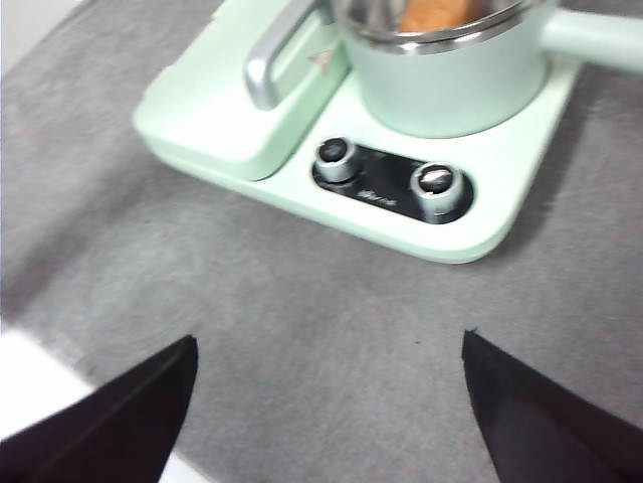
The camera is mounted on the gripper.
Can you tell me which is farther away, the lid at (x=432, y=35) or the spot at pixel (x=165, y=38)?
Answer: The spot at pixel (x=165, y=38)
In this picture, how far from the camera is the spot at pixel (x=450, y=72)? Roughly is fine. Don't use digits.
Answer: Thirty centimetres
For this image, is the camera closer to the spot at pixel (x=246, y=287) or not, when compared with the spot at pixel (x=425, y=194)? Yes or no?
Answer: No
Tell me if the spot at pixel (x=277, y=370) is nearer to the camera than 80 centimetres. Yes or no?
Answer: Yes
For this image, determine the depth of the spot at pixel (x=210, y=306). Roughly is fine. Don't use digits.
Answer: Forty centimetres
